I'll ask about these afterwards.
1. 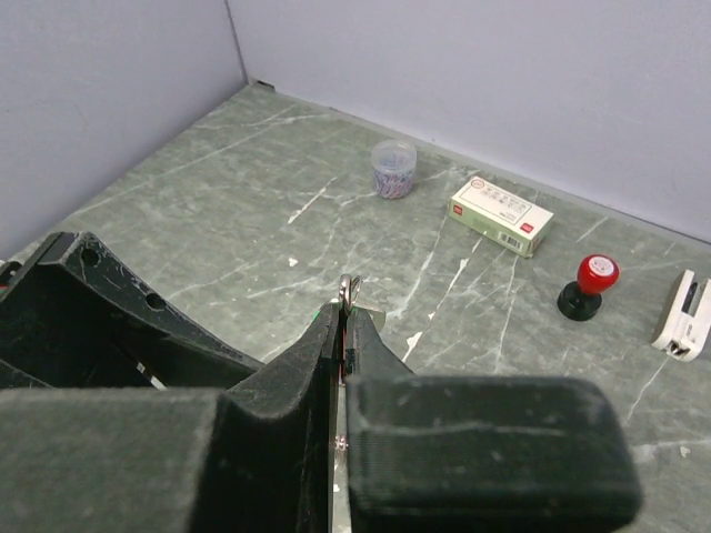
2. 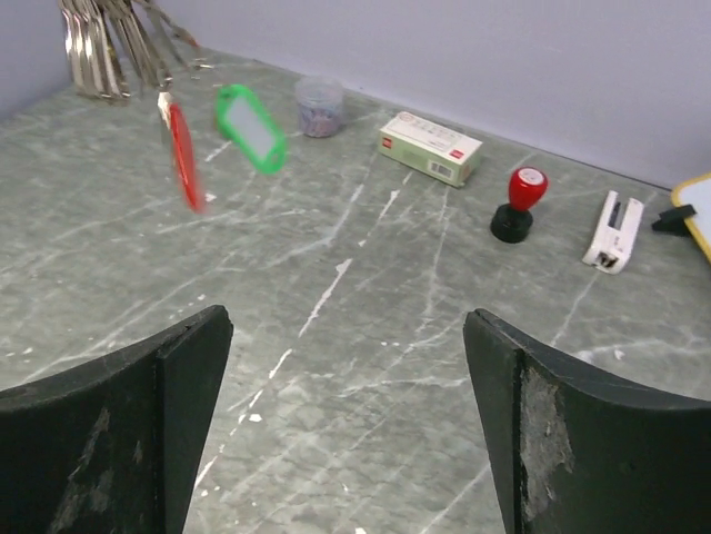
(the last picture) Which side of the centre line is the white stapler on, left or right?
right
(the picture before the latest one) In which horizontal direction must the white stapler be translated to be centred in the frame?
left
